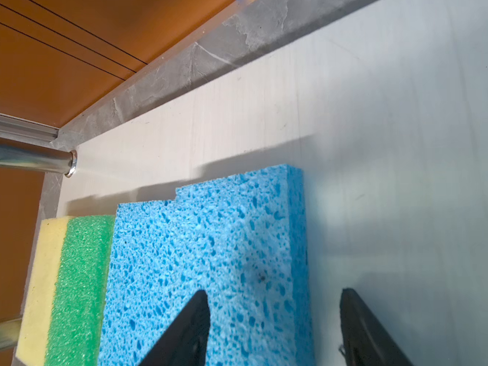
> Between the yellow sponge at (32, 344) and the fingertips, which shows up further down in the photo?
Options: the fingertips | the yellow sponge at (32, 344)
the yellow sponge at (32, 344)
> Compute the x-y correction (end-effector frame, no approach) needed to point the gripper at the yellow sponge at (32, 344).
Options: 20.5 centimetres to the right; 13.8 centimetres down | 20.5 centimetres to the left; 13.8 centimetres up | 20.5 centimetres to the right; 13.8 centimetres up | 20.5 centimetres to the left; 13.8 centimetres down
20.5 centimetres to the left; 13.8 centimetres down
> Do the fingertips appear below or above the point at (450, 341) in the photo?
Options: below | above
above
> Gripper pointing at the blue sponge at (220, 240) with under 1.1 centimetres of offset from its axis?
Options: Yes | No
No
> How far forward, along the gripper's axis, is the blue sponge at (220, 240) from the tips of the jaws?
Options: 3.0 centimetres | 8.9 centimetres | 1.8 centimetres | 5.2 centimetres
3.0 centimetres
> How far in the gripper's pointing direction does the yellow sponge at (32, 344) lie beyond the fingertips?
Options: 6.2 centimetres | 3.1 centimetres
6.2 centimetres
